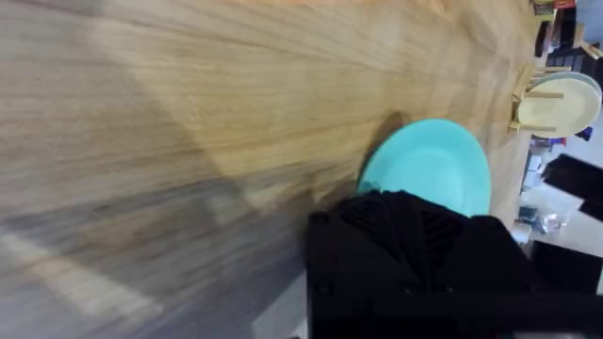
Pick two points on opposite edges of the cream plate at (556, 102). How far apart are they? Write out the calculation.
True size ≈ 10.7 cm
Edge pixels: (559, 79), (559, 137)
Apparent size = 137 - 79 = 58 px
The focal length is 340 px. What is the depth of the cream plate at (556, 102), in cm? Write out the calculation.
Distance = focal length × true size / apparent size = 340 × 10.7 / 58 = 62.7 cm
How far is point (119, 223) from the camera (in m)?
0.094
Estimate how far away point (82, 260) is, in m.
0.088
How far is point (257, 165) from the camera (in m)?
0.132
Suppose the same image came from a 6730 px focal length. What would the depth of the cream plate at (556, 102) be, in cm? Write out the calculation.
Distance = focal length × true size / apparent size = 6730 × 10.7 / 58 = 1241.6 cm
